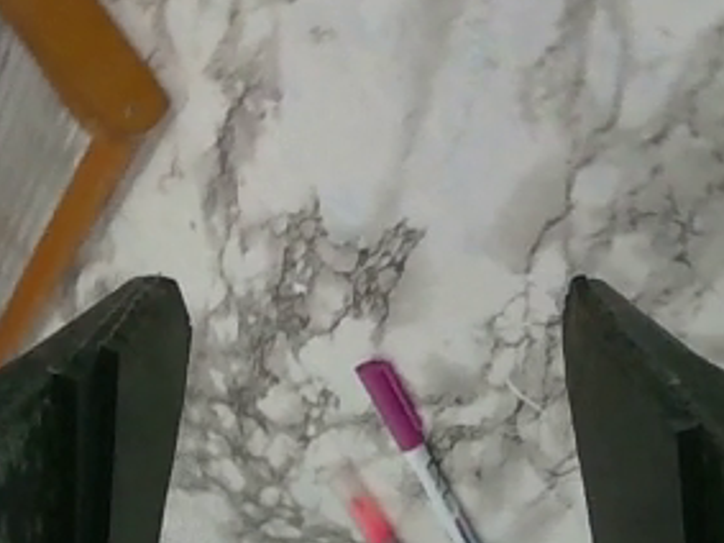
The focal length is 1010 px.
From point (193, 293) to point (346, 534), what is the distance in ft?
0.477

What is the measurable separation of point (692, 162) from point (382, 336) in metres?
0.176

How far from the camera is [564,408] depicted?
0.376 metres

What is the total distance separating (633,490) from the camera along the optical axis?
0.104 m

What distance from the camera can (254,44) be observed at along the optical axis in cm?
40.0

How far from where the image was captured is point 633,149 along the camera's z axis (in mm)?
303

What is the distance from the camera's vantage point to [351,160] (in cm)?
39.3

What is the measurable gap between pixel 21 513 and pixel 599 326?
0.069 m

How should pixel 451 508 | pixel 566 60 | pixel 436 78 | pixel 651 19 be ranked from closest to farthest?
pixel 651 19 < pixel 566 60 < pixel 436 78 < pixel 451 508

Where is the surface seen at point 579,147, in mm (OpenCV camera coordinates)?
(70, -40, 316)

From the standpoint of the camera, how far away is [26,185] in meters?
0.594

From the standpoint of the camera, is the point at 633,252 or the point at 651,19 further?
the point at 633,252

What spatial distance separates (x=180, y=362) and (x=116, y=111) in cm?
31.0

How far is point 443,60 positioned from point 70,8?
0.202 meters

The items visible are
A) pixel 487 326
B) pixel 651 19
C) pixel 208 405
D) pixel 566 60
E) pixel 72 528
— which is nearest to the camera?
pixel 72 528

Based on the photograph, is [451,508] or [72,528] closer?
[72,528]

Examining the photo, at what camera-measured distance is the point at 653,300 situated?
0.325 meters

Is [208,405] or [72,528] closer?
[72,528]

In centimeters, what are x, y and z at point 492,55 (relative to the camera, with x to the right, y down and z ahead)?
(4.3, -7.1, 32.2)

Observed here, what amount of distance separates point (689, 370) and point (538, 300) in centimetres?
25.6

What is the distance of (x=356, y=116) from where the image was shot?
14.93 inches

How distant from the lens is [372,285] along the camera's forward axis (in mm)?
420

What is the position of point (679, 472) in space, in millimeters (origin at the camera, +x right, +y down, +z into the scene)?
(27, 17, 85)
